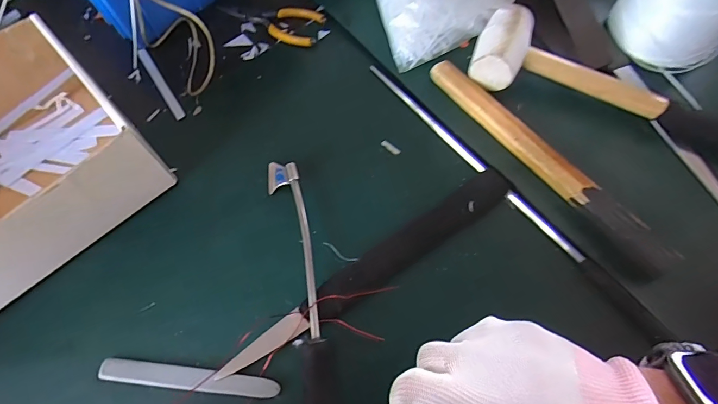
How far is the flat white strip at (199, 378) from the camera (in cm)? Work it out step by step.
Edge pixels: (99, 368), (281, 389)
True span across the view: about 13.2 cm
Span in pixels = sqrt((281 - 99)^2 + (389 - 368)^2) = 183 px
Focal length: about 400 px
Depth = focal length * true span / span in pixels = 400 * 13.2 / 183 = 28.9 cm
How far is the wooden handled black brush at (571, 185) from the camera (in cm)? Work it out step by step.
Edge pixels: (433, 67), (662, 274)
True span across the view: about 27.0 cm
Span in pixels = sqrt((662 - 433)^2 + (274 - 67)^2) = 309 px
Depth = focal length * true span / span in pixels = 400 * 27.0 / 309 = 35.0 cm
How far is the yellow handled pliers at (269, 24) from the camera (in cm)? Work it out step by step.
Edge pixels: (218, 7), (325, 22)
True span across the view: about 11.7 cm
Span in pixels = sqrt((325 - 218)^2 + (22 - 7)^2) = 108 px
Depth = focal length * true span / span in pixels = 400 * 11.7 / 108 = 43.3 cm
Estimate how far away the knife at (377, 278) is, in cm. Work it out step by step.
Edge pixels: (219, 377), (505, 178)
True span across the view: about 27.4 cm
Span in pixels = sqrt((505 - 219)^2 + (377 - 178)^2) = 348 px
Depth = focal length * true span / span in pixels = 400 * 27.4 / 348 = 31.5 cm
